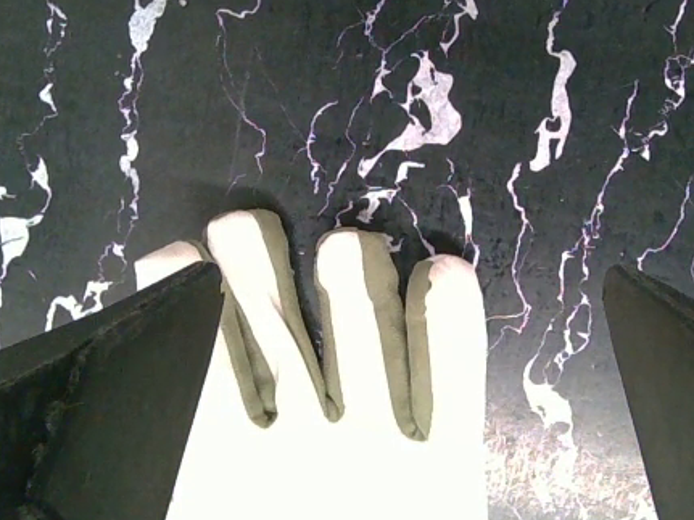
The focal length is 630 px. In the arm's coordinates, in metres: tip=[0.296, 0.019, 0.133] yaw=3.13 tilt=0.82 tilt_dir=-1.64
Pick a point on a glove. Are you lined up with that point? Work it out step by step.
Glove: at (338, 470)
Going straight down, the gripper lands at: (399, 226)
Offset right in the image ~ -0.027 m
Offset up in the image ~ -0.105 m
Image right, in the arm's axes = (cos(yaw), sin(yaw)) = (cos(3.13), sin(3.13)) = (-1.000, 0.012)
Image up, in the arm's axes = (-sin(yaw), cos(yaw)) = (-0.012, -1.000)
Move = offset right * image right + offset up * image up = -0.027 * (-1.000, 0.012) + (-0.105) * (-0.012, -1.000) = (0.028, 0.105) m
Target = tip + move = (0.296, 0.019) + (0.028, 0.105) = (0.324, 0.124) m
Distance to move = sqrt(0.028**2 + 0.105**2) = 0.109 m
Lined up (within 0.02 m)? 0.109 >= 0.02, so no
